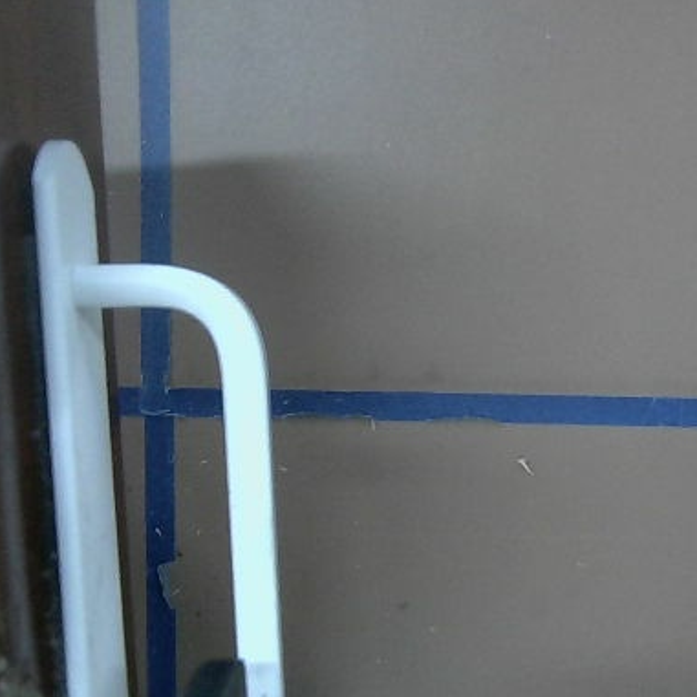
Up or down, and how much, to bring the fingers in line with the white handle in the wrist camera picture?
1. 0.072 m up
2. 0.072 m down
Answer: 1
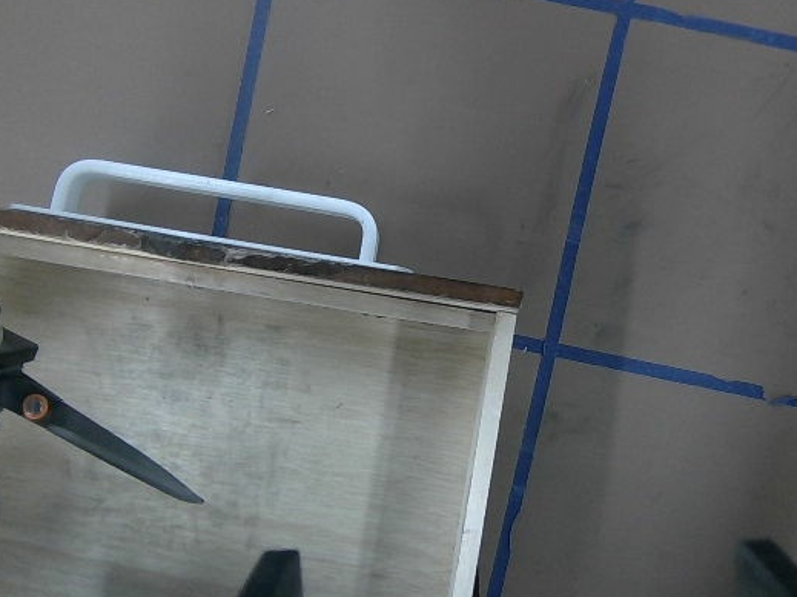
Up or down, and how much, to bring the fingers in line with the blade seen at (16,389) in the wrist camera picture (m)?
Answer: 0.007 m up
